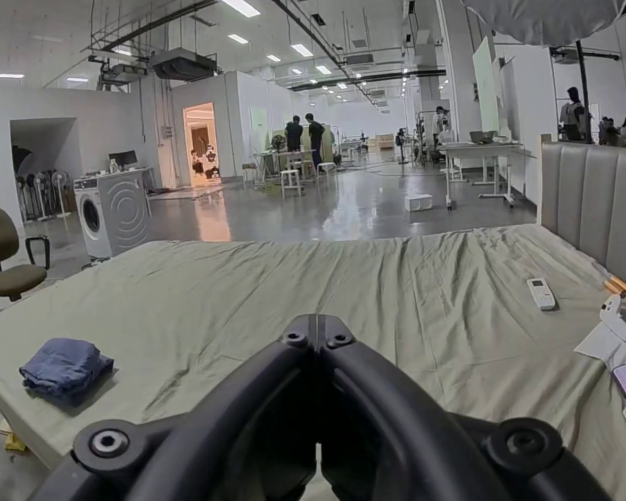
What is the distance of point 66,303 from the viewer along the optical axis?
837 mm

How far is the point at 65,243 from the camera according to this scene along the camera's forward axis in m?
3.441

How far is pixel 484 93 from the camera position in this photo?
3.446 metres

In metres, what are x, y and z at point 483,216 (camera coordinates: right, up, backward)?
(1.748, 0.287, -2.786)

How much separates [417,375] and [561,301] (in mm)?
429

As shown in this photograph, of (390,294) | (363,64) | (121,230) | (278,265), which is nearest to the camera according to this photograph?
(390,294)

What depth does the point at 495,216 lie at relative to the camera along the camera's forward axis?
8.839ft

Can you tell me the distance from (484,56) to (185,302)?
14.697 ft

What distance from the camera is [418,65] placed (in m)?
6.279

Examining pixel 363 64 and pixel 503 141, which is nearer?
pixel 503 141

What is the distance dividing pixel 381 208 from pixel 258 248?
271.5 cm

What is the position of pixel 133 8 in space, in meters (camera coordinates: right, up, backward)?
(-4.401, 5.439, -4.667)

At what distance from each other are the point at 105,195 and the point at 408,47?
749.0 cm

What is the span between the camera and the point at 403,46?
6.320m

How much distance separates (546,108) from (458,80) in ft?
11.236

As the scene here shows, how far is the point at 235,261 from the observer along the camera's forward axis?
3.817 feet

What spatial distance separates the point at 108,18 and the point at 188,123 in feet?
11.719

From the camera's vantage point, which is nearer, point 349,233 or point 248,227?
point 349,233

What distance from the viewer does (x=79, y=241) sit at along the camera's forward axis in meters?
3.493

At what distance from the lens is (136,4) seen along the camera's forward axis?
180.94 inches

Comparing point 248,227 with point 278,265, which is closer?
point 278,265

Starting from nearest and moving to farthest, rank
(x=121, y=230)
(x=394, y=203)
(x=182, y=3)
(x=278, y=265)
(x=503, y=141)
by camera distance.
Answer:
(x=278, y=265), (x=121, y=230), (x=503, y=141), (x=394, y=203), (x=182, y=3)

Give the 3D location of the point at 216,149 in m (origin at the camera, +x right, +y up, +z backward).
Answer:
(-2.496, 2.496, -7.154)
